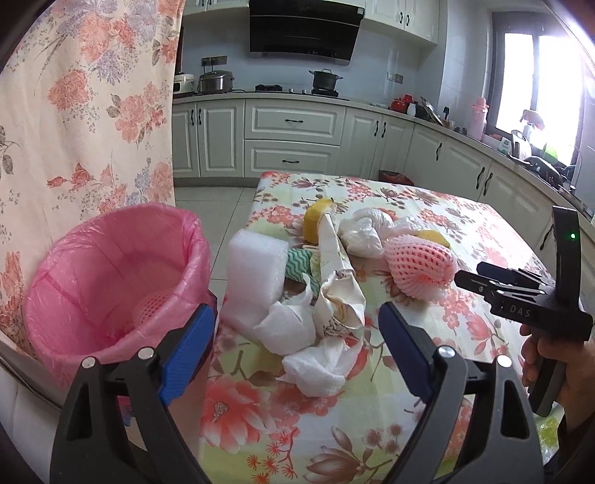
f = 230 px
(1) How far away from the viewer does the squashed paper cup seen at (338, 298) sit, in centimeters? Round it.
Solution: 19 cm
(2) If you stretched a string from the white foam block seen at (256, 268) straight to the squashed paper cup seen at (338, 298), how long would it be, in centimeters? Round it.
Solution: 8 cm
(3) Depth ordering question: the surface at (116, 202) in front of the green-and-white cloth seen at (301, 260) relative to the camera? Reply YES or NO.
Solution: NO
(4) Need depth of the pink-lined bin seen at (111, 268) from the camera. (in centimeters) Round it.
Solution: 27 cm
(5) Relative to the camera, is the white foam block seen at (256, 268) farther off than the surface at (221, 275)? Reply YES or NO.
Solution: NO
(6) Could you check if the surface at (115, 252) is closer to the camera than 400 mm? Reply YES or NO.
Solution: YES
